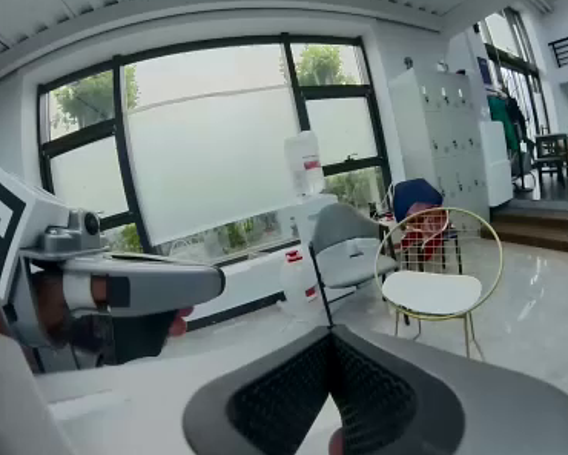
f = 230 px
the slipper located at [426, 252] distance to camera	not in view
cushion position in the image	[430, 292]
